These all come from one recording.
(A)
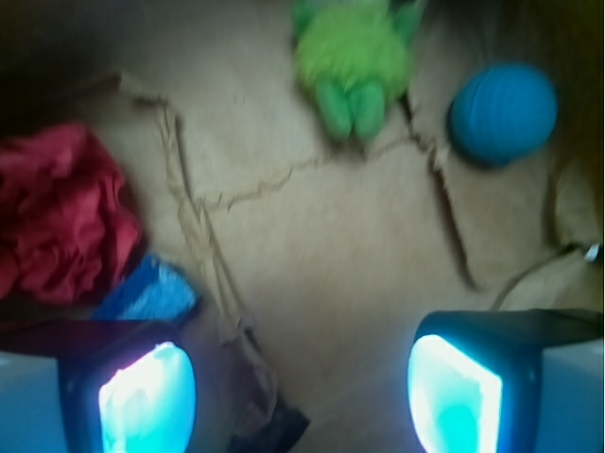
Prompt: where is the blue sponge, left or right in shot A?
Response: Left

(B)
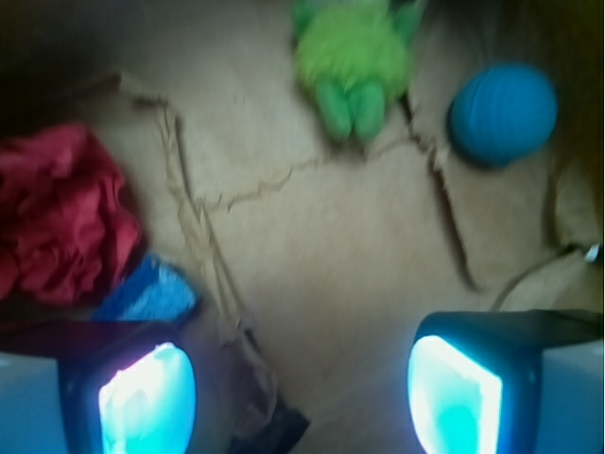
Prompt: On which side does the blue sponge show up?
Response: Left

